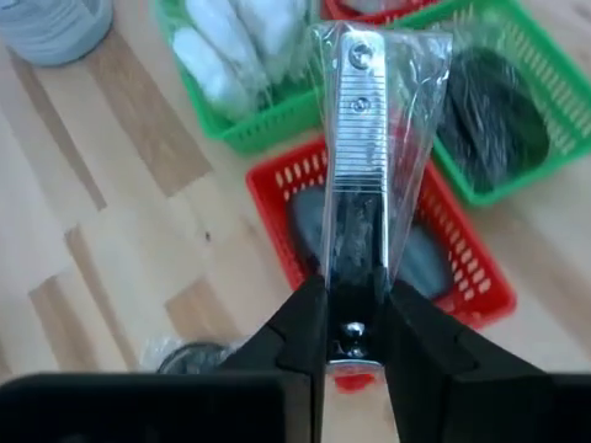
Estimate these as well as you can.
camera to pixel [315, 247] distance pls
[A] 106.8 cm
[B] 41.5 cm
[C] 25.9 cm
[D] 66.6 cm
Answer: C
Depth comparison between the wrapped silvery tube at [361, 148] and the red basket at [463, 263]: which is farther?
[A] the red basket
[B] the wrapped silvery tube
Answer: A
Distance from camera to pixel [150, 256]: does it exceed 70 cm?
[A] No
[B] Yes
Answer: A
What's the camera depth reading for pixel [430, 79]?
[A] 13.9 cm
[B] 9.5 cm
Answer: B
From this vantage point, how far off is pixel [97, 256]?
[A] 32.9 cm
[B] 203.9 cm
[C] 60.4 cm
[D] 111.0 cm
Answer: A
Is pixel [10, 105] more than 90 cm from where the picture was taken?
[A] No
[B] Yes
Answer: A
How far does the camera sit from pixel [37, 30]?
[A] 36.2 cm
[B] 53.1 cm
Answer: A
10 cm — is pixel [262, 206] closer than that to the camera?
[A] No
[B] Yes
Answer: A
